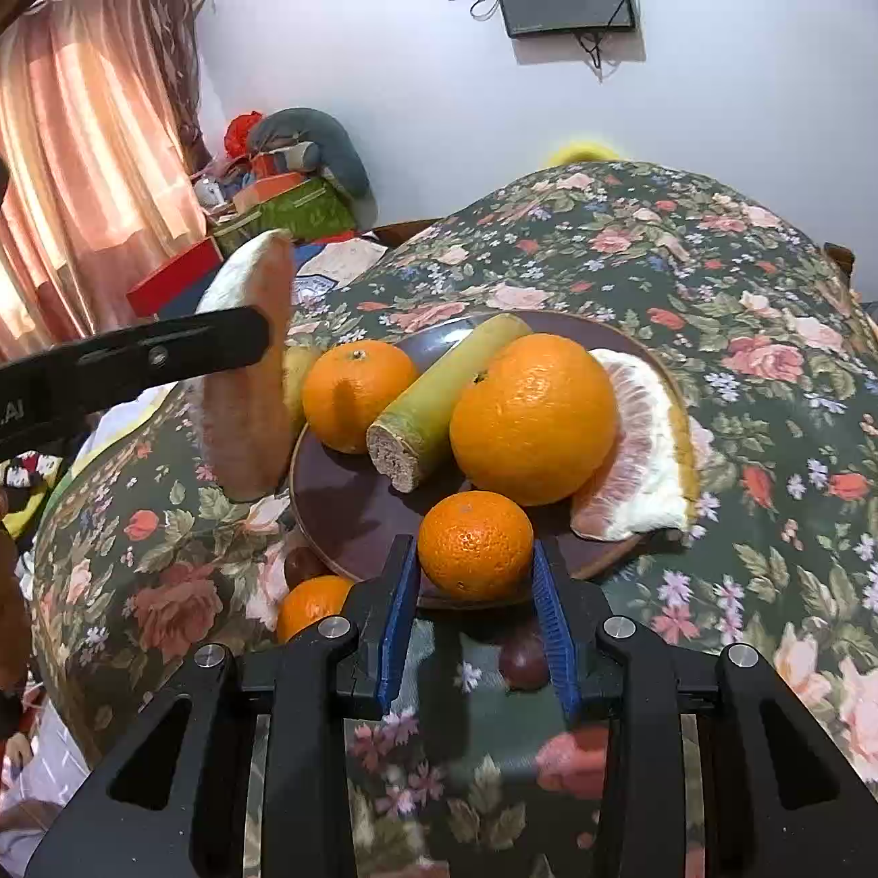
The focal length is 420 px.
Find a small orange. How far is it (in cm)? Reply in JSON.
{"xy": [357, 379], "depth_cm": 19.1}
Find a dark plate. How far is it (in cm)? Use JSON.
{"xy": [350, 513], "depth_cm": 18.7}
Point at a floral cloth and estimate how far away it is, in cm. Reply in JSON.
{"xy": [789, 400], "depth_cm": 19.1}
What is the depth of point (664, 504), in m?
0.133
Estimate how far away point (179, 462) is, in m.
0.232
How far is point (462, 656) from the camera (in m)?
0.132
